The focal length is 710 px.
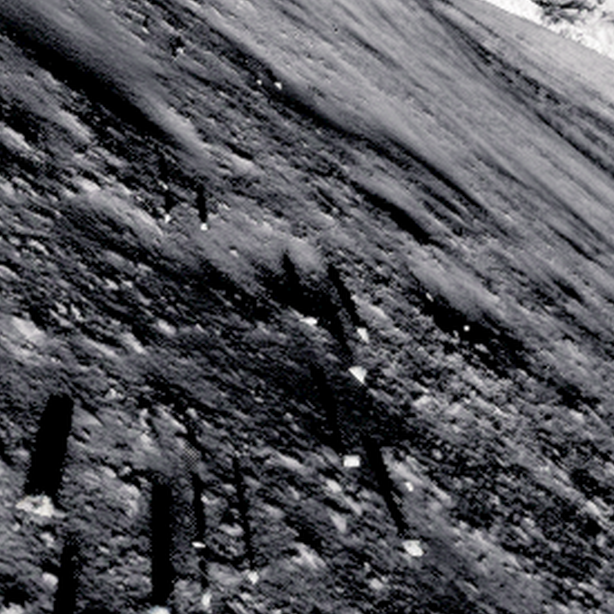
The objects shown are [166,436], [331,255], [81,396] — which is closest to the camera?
[81,396]

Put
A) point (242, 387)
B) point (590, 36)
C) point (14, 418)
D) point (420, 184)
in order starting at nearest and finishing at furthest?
point (14, 418) < point (242, 387) < point (420, 184) < point (590, 36)

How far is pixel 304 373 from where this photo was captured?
2.61m

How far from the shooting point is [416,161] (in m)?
6.48

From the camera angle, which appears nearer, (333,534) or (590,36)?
(333,534)

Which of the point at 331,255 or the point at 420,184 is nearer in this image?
the point at 331,255

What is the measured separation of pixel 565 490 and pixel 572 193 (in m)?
8.53

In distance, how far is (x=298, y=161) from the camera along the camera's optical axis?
4.33 m

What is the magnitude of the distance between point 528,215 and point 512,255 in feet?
6.44

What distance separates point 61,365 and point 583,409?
3558 mm

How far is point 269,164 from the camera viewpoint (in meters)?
3.97

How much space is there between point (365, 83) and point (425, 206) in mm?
2331

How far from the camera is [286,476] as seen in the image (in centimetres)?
203

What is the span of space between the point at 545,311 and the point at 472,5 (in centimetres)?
2429

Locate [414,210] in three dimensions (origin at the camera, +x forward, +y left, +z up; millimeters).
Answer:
(5233, -687, 671)

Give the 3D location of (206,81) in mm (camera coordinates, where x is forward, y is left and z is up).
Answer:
(4368, 641, 1395)

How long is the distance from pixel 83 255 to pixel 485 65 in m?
15.1

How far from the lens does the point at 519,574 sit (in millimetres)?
2576

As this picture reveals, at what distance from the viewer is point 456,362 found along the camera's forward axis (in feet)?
12.2

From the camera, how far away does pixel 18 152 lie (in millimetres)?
2357

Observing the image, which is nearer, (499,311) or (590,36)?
(499,311)

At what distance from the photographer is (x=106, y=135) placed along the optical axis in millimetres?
2903

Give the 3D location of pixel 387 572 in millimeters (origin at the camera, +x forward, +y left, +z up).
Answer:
(2029, -196, -717)
